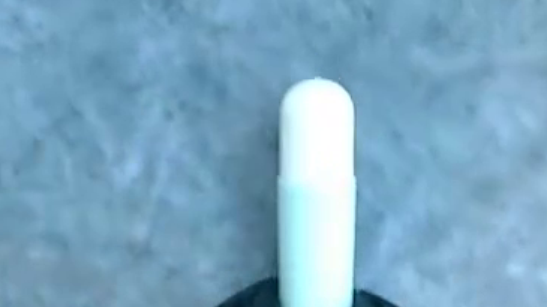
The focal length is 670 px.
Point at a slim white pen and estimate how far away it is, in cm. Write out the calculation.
Position in the image: (316, 129)
Edge pixels: (282, 306), (349, 306)
Size in the image = 349 - 282 = 67 px
Actual size ~ 1.1 cm
Distance = focal length * actual size / size in the image = 670 * 1.1 / 67 = 11.0 cm
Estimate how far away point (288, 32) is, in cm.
10.4
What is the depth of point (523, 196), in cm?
11.3
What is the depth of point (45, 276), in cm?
12.1
